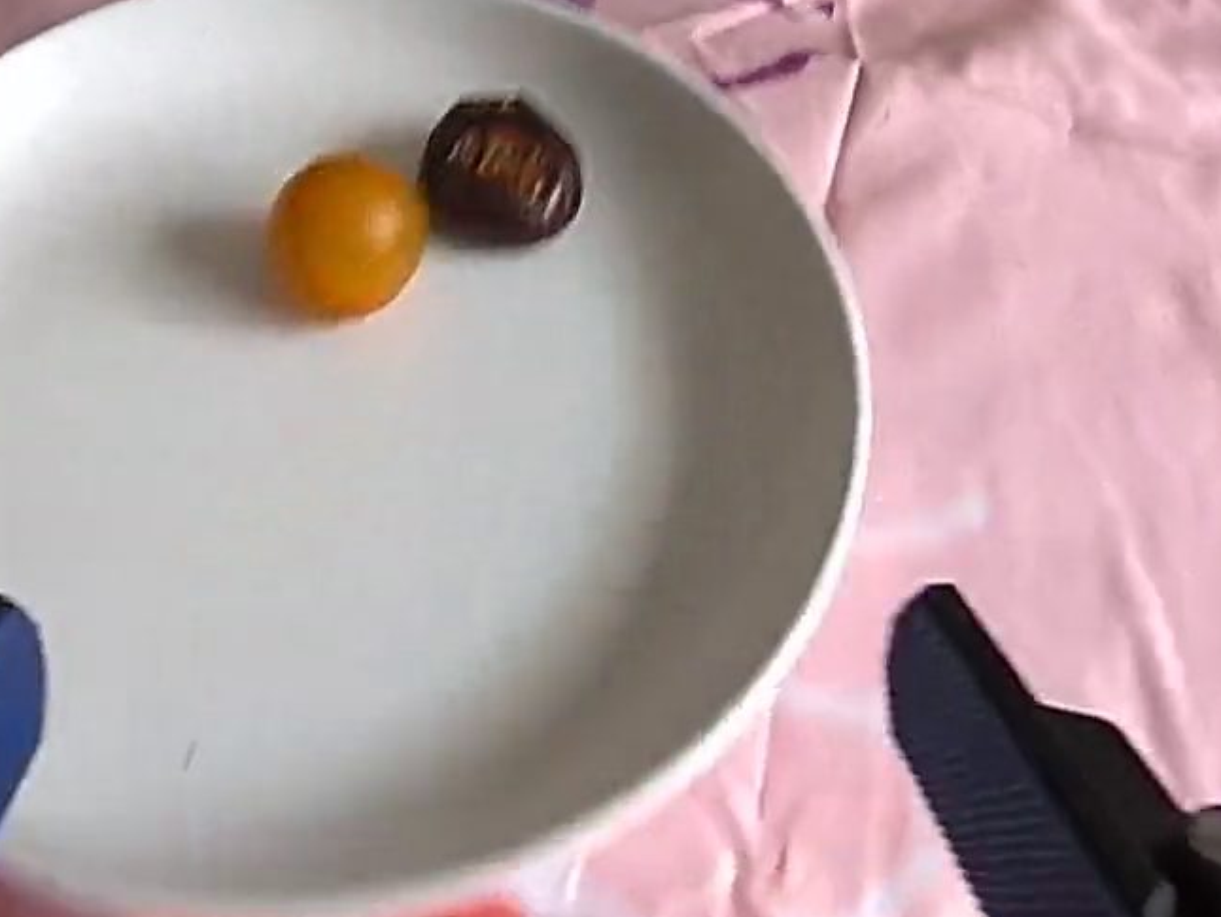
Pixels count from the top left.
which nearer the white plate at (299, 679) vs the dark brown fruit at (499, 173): The white plate
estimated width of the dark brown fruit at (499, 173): 4.1 centimetres
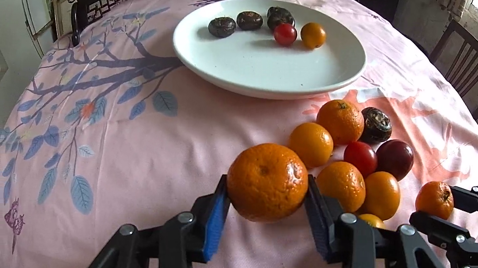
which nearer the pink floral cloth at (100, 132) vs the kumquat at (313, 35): The pink floral cloth
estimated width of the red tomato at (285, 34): 3.1 centimetres
